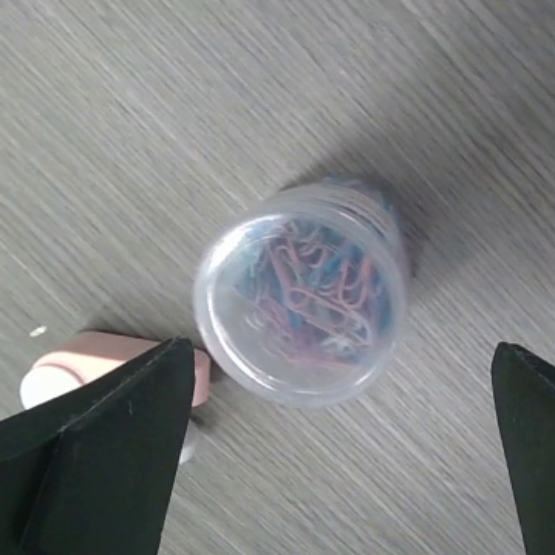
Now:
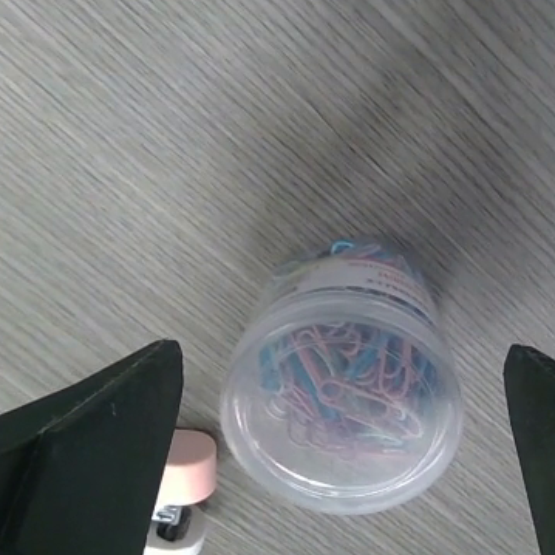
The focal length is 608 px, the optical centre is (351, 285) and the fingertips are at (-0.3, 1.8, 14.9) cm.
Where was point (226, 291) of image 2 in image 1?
[229, 219]
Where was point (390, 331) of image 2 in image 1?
[352, 245]
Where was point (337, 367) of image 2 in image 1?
[305, 277]
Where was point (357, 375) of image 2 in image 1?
[321, 286]
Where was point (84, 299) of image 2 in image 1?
[109, 218]
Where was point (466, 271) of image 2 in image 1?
[441, 213]
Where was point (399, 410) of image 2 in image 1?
[355, 320]
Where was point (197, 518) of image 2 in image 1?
[191, 433]
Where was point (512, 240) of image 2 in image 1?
[484, 186]
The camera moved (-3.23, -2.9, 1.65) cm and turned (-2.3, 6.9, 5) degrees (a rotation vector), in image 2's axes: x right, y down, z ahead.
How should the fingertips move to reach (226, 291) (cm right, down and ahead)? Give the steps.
In image 1: (229, 219)
Lens distortion: small
Corrected for the turn = (229, 219) rotated by (2.3, -6.9, -5) degrees = (143, 206)
Shift in y = 206 - 291 = -85 px
Pixels from centre = 206 - 285 = -79 px
Depth = (focal length × move down - pixels from centre × move ahead) / shift = (608 × (-2.9) - (-79) × 1.65) / (-85) = (-1763.2 - (-130.35)) / (-85) = -1632.85 / (-85) = 19.2 cm
Right of the camera = (x - centre x) × depth / focal length = (226 - 351) × 19.2 / 608 = -3.9 cm
Down from the camera = (y - centre y) × depth / focal length = (291 - 285) × 19.2 / 608 = 0.2 cm
Offset = (right, down, depth) - fingertips = (-3.9, 0.2, 19.2) - (-0.3, 1.8, 14.9) = (-3.6, -1.6, 4.3) cm
Between the fingers? no
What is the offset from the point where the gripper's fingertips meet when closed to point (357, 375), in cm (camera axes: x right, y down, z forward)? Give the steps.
In image 1: (321, 286)
Lens distortion: small
Corrected for the turn = (321, 286) rotated by (2.3, -6.9, -5) degrees = (246, 267)
Shift in x = 246 - 357 = -111 px
Pixels from centre = 246 - 351 = -105 px
Depth = (focal length × move right - pixels from centre × move ahead) / shift = (608 × (-3.23) - (-105) × 1.65) / (-111) = (-1963.84 - (-173.25)) / (-111) = -1790.59 / (-111) = 16.1 cm
Right of the camera = (x - centre x) × depth / focal length = (357 - 351) × 16.1 / 608 = 0.2 cm
Down from the camera = (y - centre y) × depth / focal length = (375 - 285) × 16.1 / 608 = 2.4 cm
Offset = (right, down, depth) - fingertips = (0.2, 2.4, 16.1) - (-0.3, 1.8, 14.9) = (0.5, 0.6, 1.2) cm
Between the fingers? maybe
